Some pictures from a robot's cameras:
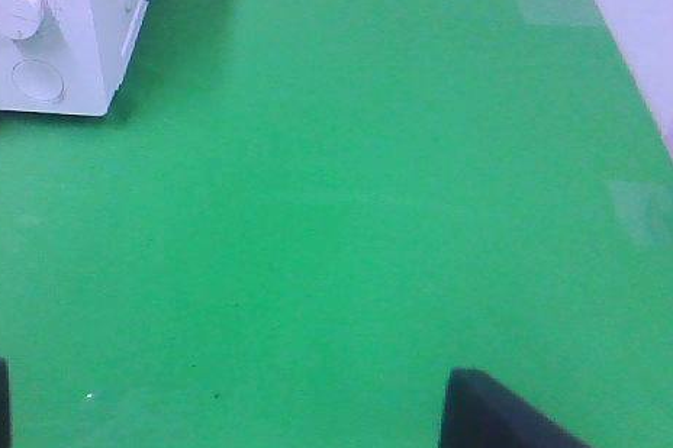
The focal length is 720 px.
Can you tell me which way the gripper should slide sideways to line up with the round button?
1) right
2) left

2

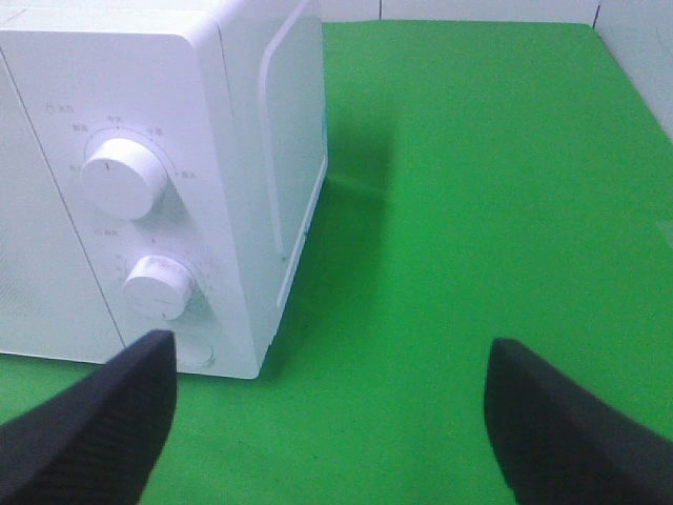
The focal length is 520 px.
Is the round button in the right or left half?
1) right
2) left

2

